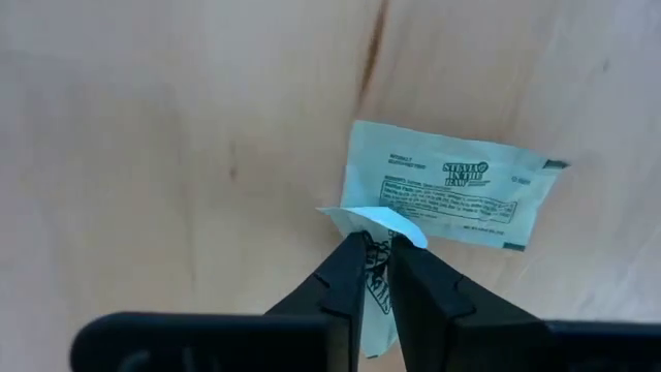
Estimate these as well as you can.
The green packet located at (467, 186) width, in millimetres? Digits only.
31
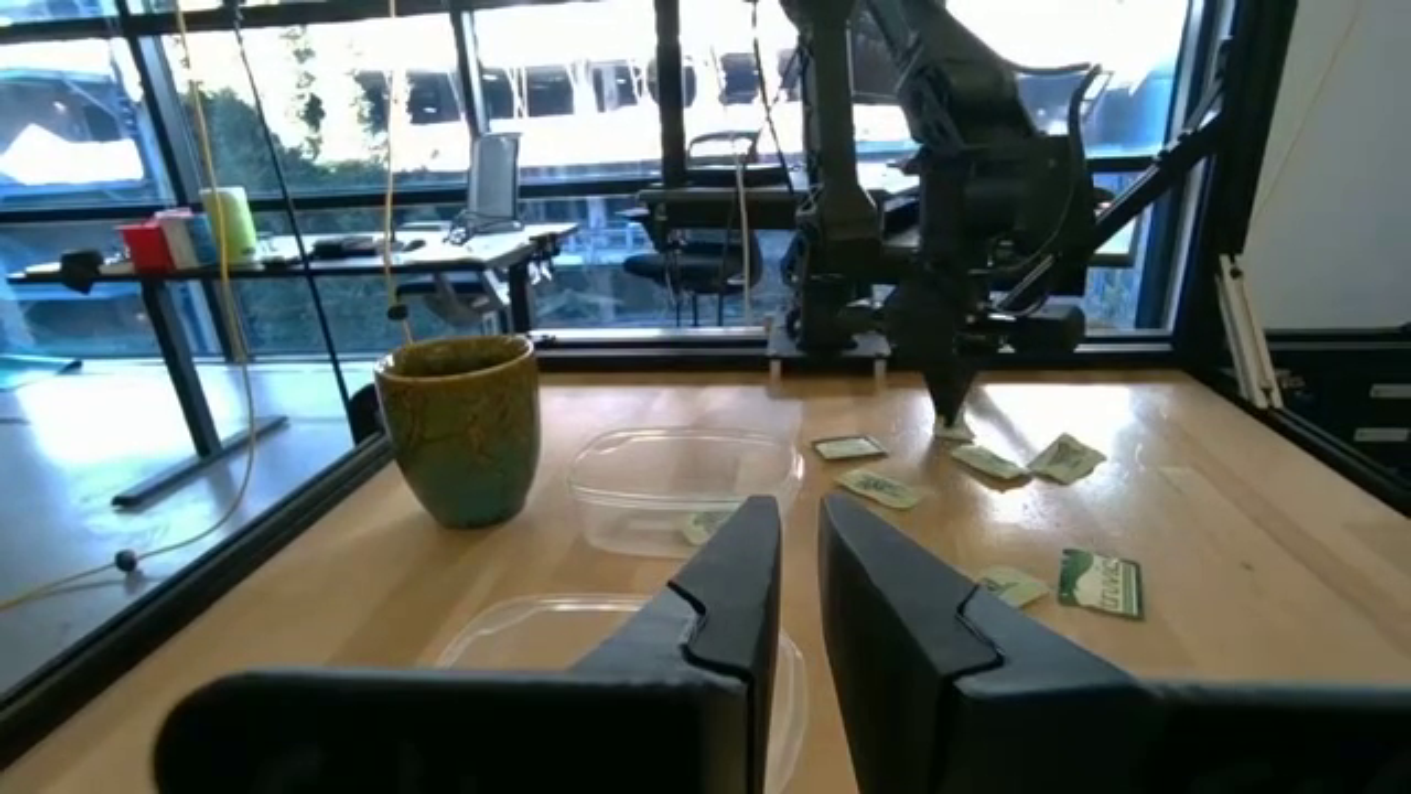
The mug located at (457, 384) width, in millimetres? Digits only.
90
